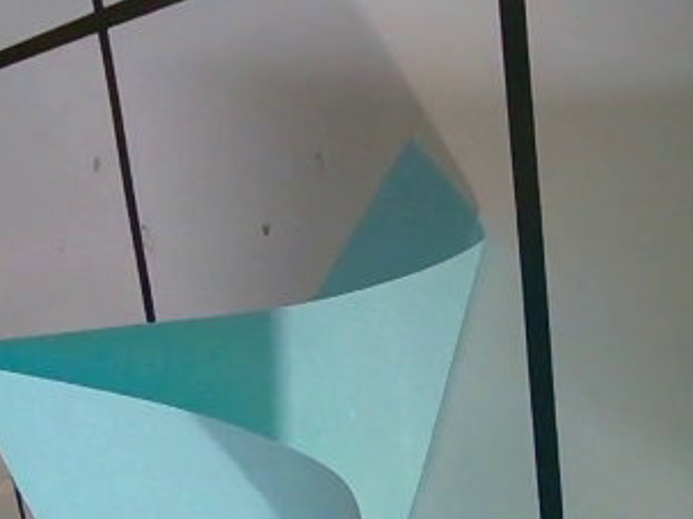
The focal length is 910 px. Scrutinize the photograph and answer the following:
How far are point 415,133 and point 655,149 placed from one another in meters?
0.037

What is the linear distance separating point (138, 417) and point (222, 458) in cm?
1.3

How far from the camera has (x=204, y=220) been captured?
173mm

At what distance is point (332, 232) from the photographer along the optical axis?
0.147 meters

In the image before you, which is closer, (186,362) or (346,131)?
(186,362)

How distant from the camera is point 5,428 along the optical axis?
0.126m

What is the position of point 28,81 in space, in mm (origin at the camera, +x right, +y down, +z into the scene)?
(-74, -41, 215)

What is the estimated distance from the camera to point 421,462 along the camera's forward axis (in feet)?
0.457

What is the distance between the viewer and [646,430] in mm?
111

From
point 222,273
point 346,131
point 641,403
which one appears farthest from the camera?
point 222,273

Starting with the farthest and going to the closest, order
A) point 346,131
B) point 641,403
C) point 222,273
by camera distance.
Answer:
point 222,273, point 346,131, point 641,403

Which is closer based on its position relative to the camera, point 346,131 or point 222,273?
point 346,131

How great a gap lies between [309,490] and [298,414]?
0.039 ft

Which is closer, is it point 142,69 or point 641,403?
point 641,403

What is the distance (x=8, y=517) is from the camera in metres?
0.286

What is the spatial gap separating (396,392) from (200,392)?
0.029m

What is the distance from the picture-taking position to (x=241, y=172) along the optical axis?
0.532ft

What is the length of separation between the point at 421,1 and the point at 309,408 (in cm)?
5.7

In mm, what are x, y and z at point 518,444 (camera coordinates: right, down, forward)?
(24, 26, 127)

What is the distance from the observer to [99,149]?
7.76 inches

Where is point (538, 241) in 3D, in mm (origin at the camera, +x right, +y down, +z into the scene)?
(25, -2, 119)

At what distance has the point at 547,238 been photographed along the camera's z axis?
118 mm
